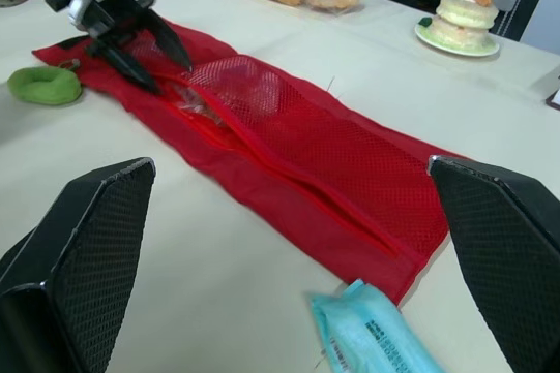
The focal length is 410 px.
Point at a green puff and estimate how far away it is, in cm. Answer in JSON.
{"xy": [48, 86], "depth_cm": 39.7}
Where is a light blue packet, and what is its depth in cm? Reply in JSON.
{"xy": [377, 358], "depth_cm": 20.3}
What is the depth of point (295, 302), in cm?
24.7
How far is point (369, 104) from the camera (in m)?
0.427
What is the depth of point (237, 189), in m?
0.314
